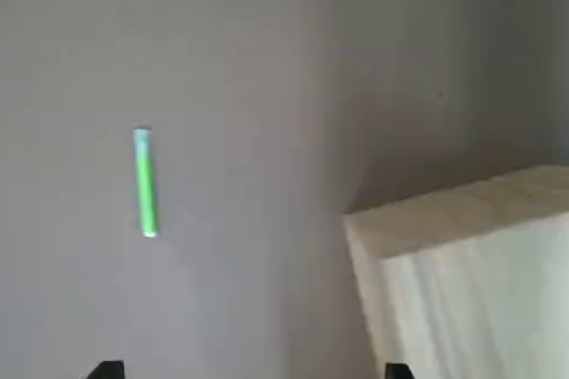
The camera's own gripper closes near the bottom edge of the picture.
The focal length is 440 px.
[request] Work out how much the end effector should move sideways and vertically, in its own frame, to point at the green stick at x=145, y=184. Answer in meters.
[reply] 0.166m left / 0.051m up
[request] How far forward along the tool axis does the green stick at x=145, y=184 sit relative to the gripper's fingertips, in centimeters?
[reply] Roughly 39.6cm
